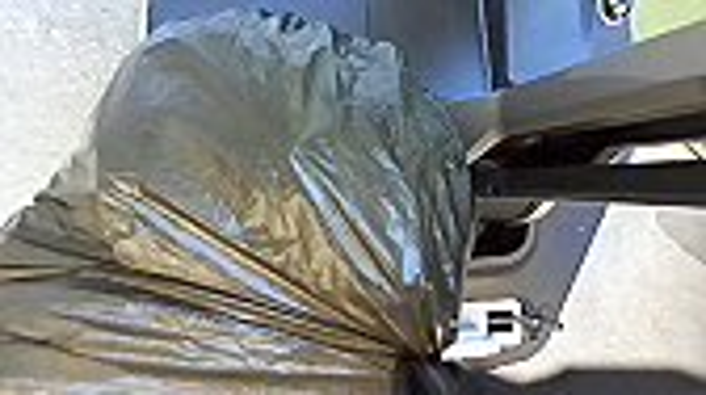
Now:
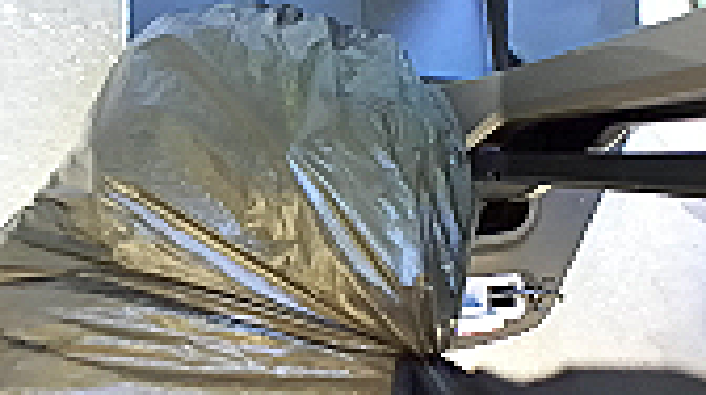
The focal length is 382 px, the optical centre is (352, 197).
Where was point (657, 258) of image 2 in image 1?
[656, 297]
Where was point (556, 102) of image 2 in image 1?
[550, 118]
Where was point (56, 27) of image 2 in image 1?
[73, 43]
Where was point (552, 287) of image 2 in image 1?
[551, 315]
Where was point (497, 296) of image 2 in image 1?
[494, 321]
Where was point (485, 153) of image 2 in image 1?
[484, 170]
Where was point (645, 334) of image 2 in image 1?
hidden
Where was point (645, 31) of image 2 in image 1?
[634, 48]
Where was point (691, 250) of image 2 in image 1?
[690, 290]
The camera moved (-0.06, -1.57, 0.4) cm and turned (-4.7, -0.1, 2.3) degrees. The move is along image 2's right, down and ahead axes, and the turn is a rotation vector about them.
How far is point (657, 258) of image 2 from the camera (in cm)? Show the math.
Same point in image 1: (656, 297)
Lens distortion: small
With the camera's turn undone = (656, 297) rotated by (4.7, 0.1, -2.3) degrees = (655, 252)
Disparity in y = 252 - 258 = -6 px, too small to triangulate
Estimated depth ≈ 122.4 cm
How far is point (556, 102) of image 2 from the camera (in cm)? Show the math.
Same point in image 1: (550, 118)
Lens distortion: small
With the camera's turn undone = (550, 118) rotated by (4.7, 0.1, -2.3) degrees = (551, 76)
Disparity in y = 76 - 102 = -26 px
Pixels from centre = 76 - 197 = -121 px
Depth = (focal length × move down - pixels from centre × move ahead) / disparity = (382 × (-1.57) - (-121) × 0.4) / (-26) = (-599.74 - (-48.4)) / (-26) = -551.34 / (-26) = 21.2 cm
